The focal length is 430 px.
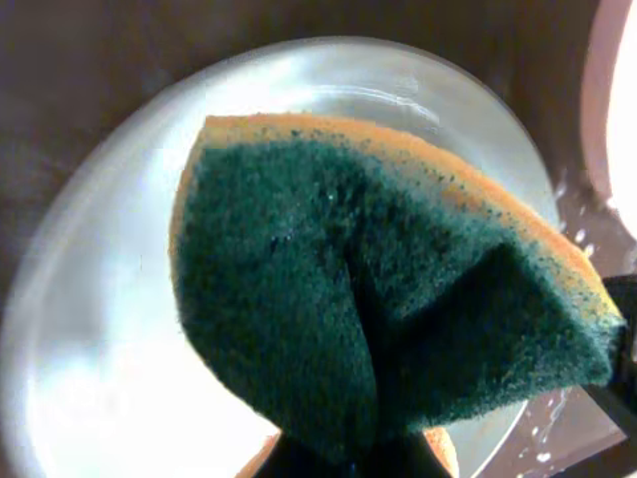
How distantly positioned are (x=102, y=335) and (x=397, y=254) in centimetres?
10.5

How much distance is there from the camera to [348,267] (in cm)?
6.8

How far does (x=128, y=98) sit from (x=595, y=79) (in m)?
0.170

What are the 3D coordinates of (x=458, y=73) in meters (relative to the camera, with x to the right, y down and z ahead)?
(0.051, -0.060, 0.153)

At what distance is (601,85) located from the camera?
16.2 cm

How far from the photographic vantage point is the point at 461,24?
0.151m

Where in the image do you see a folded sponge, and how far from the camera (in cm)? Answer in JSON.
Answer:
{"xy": [381, 278], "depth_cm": 6.8}

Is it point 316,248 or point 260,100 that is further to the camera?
point 260,100

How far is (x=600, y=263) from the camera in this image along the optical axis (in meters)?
0.212

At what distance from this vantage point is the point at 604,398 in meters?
0.144

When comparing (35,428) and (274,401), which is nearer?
(274,401)

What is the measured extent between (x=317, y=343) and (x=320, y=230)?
0.017 meters

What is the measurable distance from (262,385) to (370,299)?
0.070 feet

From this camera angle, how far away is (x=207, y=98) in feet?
0.415

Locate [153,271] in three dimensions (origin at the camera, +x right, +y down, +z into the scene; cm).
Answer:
(-4.9, 1.0, 13.4)

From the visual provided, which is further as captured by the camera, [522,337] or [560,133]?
[560,133]

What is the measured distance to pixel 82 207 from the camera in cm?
12.4

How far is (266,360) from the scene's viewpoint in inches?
2.63
